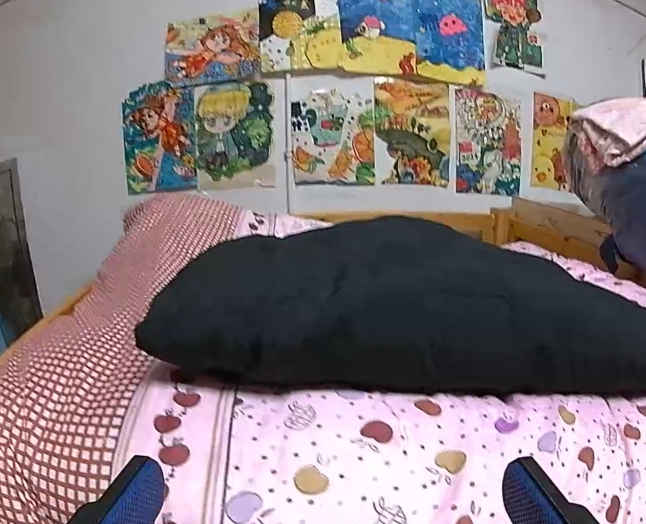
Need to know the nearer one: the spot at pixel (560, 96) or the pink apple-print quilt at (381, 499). The nearer to the camera, of the spot at pixel (560, 96) and the pink apple-print quilt at (381, 499), is the pink apple-print quilt at (381, 499).
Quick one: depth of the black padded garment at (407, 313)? The z-distance from the camera to the black padded garment at (407, 313) is 10 inches.
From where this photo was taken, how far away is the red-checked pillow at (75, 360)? Seen from the camera, the red-checked pillow at (75, 360) lies at a depth of 12 inches.
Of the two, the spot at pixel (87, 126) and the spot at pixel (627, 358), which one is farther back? Out of the spot at pixel (87, 126) and the spot at pixel (627, 358), the one further from the camera is the spot at pixel (87, 126).
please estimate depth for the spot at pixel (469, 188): In this image, the depth of the spot at pixel (469, 188) is roughly 53 inches.
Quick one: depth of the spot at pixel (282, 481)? From the look of it, the spot at pixel (282, 481) is 8 inches from the camera.
